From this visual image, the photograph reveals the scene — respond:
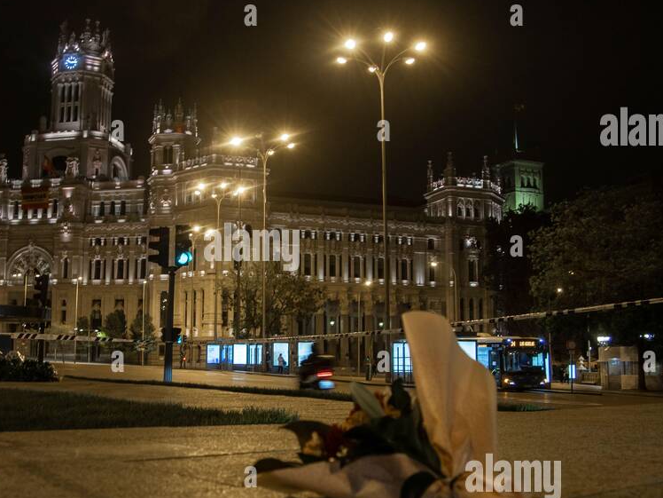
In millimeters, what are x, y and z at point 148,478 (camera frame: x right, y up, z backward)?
(-986, -1232, -3583)

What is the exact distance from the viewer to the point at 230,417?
7.52 meters

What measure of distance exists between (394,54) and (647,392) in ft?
52.0

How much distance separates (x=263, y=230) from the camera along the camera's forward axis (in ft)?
111

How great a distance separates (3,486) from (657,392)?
27.5 metres

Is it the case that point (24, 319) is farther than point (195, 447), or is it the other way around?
point (24, 319)

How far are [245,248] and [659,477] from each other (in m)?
68.2

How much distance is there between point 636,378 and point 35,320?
23782 millimetres

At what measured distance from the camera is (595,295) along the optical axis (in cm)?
2958

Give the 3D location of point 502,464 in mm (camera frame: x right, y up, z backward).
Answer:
(764, -978, -3195)

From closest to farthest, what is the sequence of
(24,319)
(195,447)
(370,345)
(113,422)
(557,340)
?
(195,447) < (113,422) < (24,319) < (370,345) < (557,340)

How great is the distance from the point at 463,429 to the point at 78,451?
2.99 meters

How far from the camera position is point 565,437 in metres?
6.57

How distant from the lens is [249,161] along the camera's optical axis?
78.0 metres

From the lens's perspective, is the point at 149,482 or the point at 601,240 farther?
the point at 601,240

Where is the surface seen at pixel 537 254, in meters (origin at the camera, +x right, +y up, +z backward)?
(9.46, -0.30, -33.59)

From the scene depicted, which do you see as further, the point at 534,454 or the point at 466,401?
the point at 534,454

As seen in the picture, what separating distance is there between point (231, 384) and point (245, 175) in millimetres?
62525

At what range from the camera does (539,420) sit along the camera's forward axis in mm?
8989

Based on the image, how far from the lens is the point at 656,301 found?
16.4 meters

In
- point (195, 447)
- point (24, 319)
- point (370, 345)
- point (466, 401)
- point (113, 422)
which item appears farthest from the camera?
point (370, 345)

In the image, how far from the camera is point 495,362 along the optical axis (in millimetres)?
28536

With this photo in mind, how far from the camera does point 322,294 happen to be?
2315 inches
